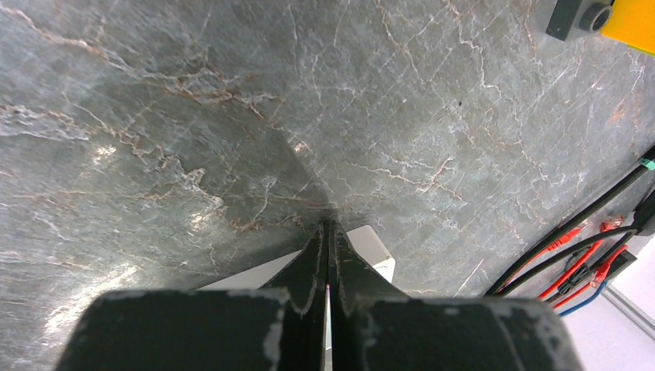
<question>For this image, determine the depth of pixel (137, 45). (in millimetres)</question>
<answer>approximately 76 millimeters</answer>
<question>How far from the camera would you say pixel (104, 90) is? (in millimetres)</question>
<answer>approximately 78 millimeters</answer>
<question>How far apart, point to point, are pixel (120, 82) and pixel (137, 45)? (in millimetres)</question>
<answer>approximately 10 millimeters</answer>
<question>Let me check the distance from pixel (113, 207) to pixel (459, 47). (in millimetres)</question>
<answer>approximately 124 millimeters</answer>
